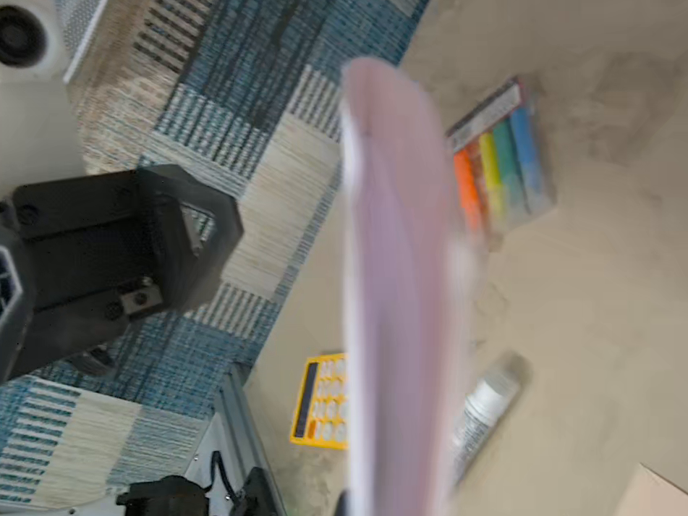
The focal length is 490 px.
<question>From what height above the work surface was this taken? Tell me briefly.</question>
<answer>The lens's height over the work surface is 280 millimetres.</answer>
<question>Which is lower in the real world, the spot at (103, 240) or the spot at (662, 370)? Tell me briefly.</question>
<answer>The one that's lower is the spot at (662, 370).</answer>
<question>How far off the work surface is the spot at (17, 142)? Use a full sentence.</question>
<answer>Measured up from the work surface, the spot at (17, 142) is at 311 millimetres.</answer>
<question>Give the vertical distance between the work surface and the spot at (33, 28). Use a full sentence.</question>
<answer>Relative to the work surface, the height of the spot at (33, 28) is 322 millimetres.</answer>
